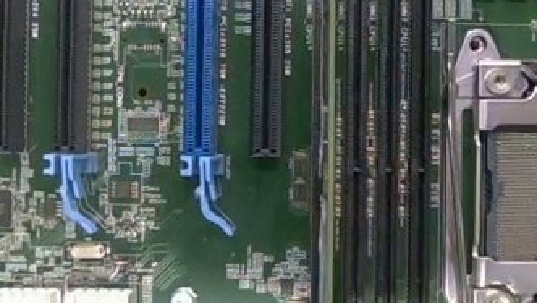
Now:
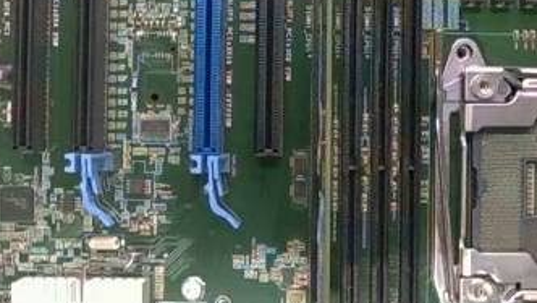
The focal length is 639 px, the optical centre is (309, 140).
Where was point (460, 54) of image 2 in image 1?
[473, 46]
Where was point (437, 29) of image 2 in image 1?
[449, 19]
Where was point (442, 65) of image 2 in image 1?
[454, 58]
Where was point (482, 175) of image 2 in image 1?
[498, 178]
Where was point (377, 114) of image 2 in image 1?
[384, 111]
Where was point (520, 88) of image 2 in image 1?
out of view
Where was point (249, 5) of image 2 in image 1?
out of view
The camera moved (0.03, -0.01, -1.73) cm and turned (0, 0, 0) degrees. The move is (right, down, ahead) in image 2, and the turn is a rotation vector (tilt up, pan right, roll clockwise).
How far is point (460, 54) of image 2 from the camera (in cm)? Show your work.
Match in image 1: (473, 46)
Lens distortion: small
Without the rotation = (473, 46) rotated by (0, 0, 0) degrees = (473, 46)
Shift in x = 473 − 460 = 13 px
Pixels from centre = 473 − 309 = 164 px
Depth = (focal length × move right − pixels from centre × move ahead) / shift = (639 × 0.03 − 164 × (-1.73)) / 13 = (19.17 − (-283.72)) / 13 = 302.89 / 13 = 23.3 cm
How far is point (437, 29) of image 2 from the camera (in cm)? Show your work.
Match in image 1: (449, 19)
Lens distortion: small
Without the rotation = (449, 19) rotated by (0, 0, 0) degrees = (449, 19)
Shift in x = 449 − 437 = 12 px
Pixels from centre = 449 − 309 = 140 px
Depth = (focal length × move right − pixels from centre × move ahead) / shift = (639 × 0.03 − 140 × (-1.73)) / 12 = (19.17 − (-242.2)) / 12 = 261.37 / 12 = 21.8 cm
